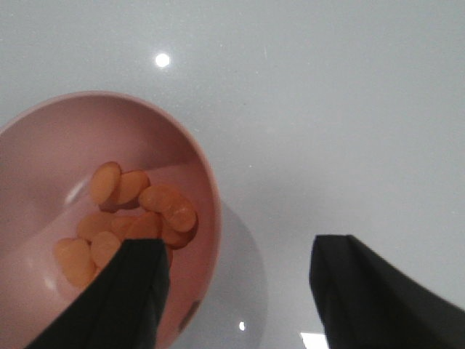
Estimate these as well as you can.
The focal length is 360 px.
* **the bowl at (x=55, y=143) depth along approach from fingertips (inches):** 3.7
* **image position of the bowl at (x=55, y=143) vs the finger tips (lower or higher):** higher
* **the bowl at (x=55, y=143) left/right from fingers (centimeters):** 10.1 to the left
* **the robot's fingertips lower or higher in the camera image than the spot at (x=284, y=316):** higher
